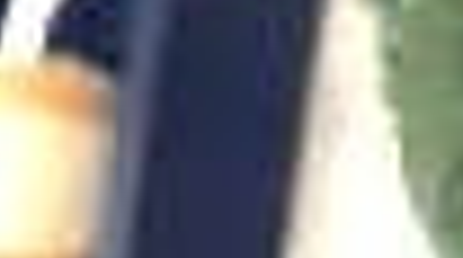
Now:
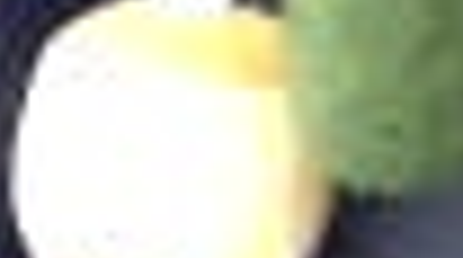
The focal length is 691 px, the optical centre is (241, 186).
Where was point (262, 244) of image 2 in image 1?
[51, 202]
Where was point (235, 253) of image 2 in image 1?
[30, 209]
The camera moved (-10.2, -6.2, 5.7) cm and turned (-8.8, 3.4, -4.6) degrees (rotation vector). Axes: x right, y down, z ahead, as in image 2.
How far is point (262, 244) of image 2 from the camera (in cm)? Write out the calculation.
Same point in image 1: (51, 202)
Lens distortion: small
Without the rotation = (51, 202) rotated by (8.8, -3.4, 4.6) degrees = (8, 77)
Shift in x = 8 - 262 = -254 px
Pixels from centre = 8 - 241 = -233 px
Depth = (focal length × move right - pixels from centre × move ahead) / shift = (691 × (-10.2) - (-233) × 5.7) / (-254) = (-7048.2 - (-1328.1)) / (-254) = -5720.1 / (-254) = 22.5 cm
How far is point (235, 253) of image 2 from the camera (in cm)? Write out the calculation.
Same point in image 1: (30, 209)
Lens distortion: too large to triangulate
Estimated depth ≈ 21.9 cm
